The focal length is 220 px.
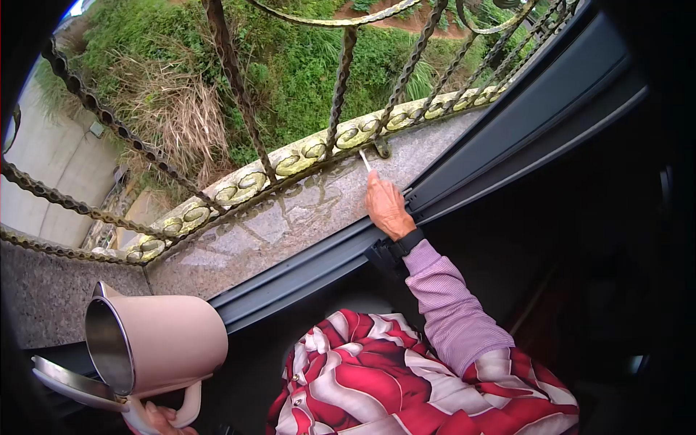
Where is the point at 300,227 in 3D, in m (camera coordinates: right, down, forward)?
(-0.070, 0.009, 0.436)

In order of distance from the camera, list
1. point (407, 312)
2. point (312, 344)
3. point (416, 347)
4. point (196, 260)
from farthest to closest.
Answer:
1. point (407, 312)
2. point (196, 260)
3. point (312, 344)
4. point (416, 347)

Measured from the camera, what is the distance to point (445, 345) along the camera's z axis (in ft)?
0.78

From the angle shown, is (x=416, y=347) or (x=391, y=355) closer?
(x=391, y=355)

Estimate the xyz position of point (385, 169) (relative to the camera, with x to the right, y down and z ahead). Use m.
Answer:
(0.111, -0.122, 0.484)

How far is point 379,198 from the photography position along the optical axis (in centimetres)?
35.4

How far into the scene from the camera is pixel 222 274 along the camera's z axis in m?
0.40

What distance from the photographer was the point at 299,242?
0.43 m

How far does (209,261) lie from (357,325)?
0.32m

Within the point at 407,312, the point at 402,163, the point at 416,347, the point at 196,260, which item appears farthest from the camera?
the point at 402,163

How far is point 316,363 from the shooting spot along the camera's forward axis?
279mm

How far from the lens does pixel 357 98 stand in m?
3.66

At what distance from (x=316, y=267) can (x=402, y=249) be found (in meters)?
0.16

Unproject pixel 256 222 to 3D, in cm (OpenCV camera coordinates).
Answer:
(-15.9, -0.2, 42.7)

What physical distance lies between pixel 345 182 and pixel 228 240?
27.3 centimetres

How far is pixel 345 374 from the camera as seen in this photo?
21.6cm

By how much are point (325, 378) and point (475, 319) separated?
20.8 cm

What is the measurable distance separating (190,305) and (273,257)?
7.48 inches

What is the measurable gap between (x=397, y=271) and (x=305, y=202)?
0.742 ft

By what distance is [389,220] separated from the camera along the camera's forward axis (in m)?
0.34

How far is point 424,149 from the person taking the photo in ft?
1.68

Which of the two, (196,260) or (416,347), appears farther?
(196,260)

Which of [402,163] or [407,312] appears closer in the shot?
[407,312]
